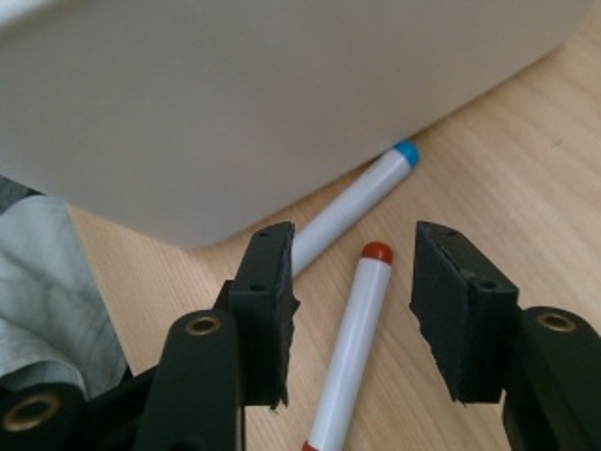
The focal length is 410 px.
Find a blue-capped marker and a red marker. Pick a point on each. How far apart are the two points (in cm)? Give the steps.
Blue-capped marker: pixel (389, 170), depth ~ 19.2 cm
Red marker: pixel (372, 273), depth ~ 18.2 cm
Difference across the image ~ 4.8 cm
Depth difference = 19.2 - 18.2 = 1.0 cm
Distance = sqrt(difference across the image**2 + depth difference**2) = sqrt(4.8**2 + 1.0**2) = 4.9 cm
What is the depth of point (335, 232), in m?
0.192
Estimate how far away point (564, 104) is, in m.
0.203
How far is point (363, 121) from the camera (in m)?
0.158
